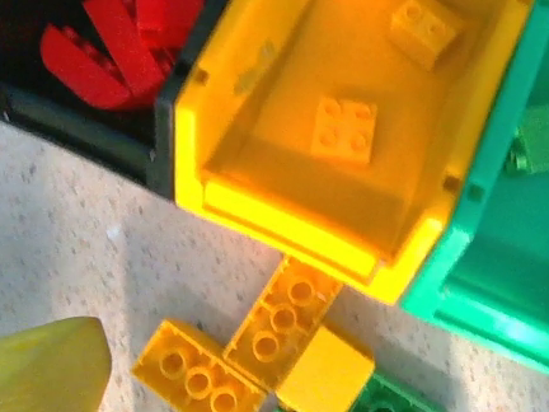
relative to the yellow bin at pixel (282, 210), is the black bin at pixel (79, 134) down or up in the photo Up
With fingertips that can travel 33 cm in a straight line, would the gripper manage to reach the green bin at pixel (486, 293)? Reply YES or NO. YES
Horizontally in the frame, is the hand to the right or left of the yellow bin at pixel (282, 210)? Right
